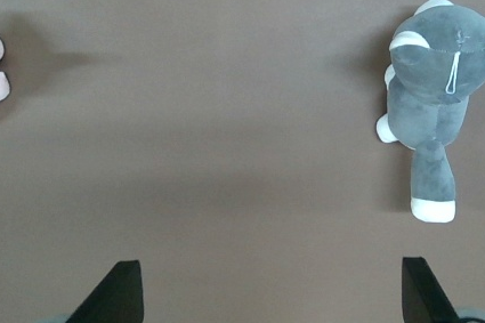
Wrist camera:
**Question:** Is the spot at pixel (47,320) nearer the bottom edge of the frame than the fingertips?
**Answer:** yes

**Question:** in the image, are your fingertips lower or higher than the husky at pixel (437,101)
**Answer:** lower

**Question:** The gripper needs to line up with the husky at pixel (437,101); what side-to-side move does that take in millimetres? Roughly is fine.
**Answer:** 169 mm to the right

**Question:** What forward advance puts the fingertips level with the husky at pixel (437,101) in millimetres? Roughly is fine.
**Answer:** 342 mm

